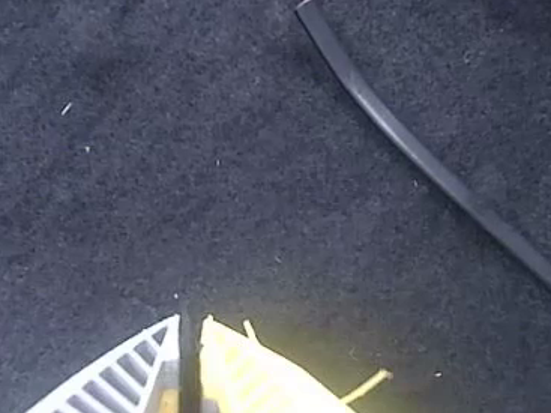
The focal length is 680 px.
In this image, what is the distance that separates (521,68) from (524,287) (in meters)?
0.047

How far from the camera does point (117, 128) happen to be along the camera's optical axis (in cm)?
14.3

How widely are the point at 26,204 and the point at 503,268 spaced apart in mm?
98

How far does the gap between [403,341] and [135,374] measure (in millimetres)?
55

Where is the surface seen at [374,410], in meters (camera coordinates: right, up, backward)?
(0.019, -0.040, -0.132)

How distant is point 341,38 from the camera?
0.149 m

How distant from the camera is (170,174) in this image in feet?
0.463

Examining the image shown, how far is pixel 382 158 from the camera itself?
0.143 metres

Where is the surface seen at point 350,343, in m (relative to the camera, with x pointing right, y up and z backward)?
(0.015, -0.027, -0.135)

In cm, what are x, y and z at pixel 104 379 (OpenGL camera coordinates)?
(-2.6, -2.6, -10.3)

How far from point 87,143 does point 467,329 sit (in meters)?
0.086

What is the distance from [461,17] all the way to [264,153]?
2.06 inches

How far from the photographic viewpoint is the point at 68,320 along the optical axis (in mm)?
134

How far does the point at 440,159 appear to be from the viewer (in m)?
0.143

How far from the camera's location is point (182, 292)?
0.446ft

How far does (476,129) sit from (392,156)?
19 millimetres

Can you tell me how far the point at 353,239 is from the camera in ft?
0.457

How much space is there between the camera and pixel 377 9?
0.493 ft
